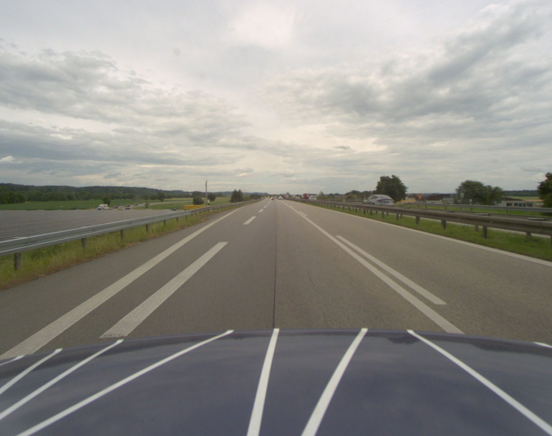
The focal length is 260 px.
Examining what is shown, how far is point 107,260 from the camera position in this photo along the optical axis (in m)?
7.29

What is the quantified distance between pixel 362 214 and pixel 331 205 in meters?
11.1

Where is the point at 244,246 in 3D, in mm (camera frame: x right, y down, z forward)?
(-1049, 932, 8924)

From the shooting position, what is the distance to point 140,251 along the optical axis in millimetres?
8524

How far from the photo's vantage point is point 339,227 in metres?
12.8

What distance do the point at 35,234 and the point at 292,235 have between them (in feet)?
234

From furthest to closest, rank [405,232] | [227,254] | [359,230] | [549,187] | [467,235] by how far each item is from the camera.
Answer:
1. [549,187]
2. [359,230]
3. [405,232]
4. [467,235]
5. [227,254]

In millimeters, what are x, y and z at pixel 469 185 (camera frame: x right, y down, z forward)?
(51620, -8840, 68918)

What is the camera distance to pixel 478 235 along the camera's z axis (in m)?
9.54

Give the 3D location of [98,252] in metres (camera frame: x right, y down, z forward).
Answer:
(-5.36, 1.03, 7.97)

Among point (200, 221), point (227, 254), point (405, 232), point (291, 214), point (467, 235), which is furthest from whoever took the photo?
point (291, 214)

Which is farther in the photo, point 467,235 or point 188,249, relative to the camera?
point 467,235

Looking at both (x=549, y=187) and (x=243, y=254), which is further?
(x=549, y=187)

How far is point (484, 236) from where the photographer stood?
899 cm

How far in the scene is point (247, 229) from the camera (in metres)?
13.4

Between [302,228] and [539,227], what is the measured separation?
8.19 meters

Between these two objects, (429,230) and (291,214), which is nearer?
(429,230)

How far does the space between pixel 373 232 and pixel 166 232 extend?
9455mm

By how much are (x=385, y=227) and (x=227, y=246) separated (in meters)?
7.65

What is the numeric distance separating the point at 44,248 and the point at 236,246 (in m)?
4.97

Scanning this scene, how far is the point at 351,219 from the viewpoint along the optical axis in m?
16.3

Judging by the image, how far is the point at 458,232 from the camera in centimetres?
1033

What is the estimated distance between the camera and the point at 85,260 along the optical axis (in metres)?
6.88
